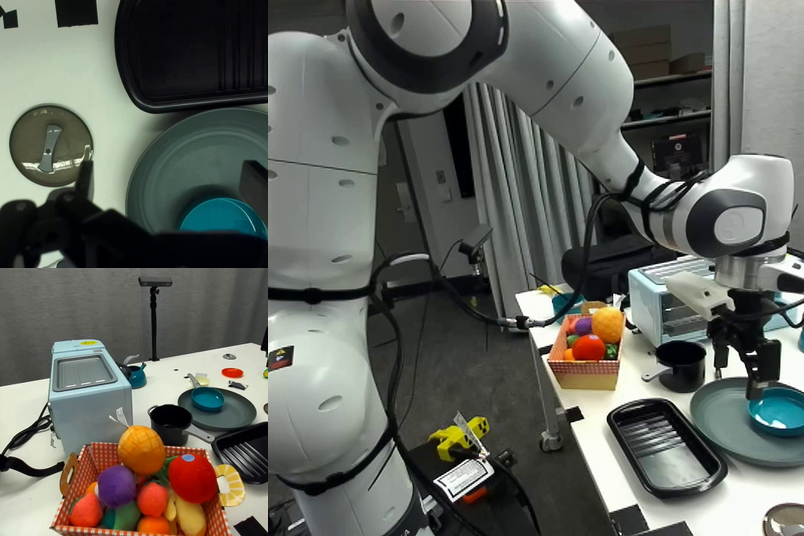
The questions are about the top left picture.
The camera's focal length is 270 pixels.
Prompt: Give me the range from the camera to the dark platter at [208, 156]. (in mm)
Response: 371 millimetres

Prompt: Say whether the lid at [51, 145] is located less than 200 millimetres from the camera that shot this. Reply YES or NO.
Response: NO

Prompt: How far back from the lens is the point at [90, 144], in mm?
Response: 361 millimetres

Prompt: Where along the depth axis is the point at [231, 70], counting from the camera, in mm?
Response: 346 millimetres

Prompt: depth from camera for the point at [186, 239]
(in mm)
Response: 94 millimetres

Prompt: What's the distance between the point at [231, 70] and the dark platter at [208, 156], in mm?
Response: 113 millimetres

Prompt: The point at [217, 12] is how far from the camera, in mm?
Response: 331 millimetres

